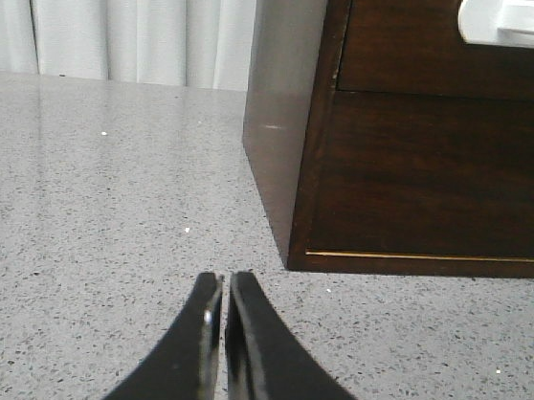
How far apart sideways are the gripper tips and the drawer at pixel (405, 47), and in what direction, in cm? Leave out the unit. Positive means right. 9.5
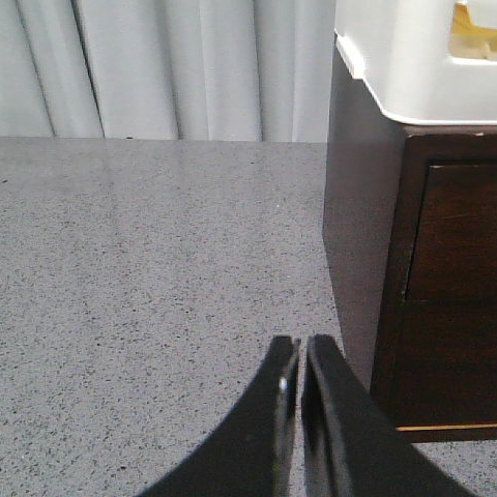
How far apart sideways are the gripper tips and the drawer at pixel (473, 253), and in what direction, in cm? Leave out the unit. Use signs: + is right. 8.6
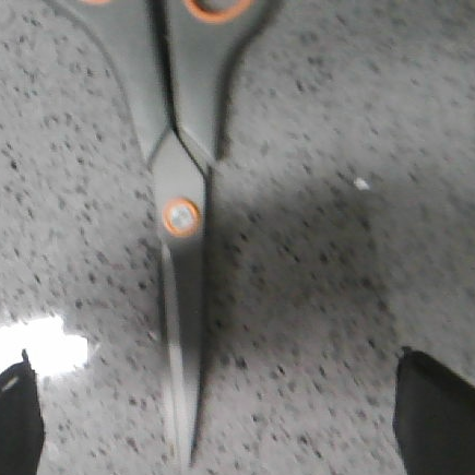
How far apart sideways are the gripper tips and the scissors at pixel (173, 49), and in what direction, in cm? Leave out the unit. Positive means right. -1.3
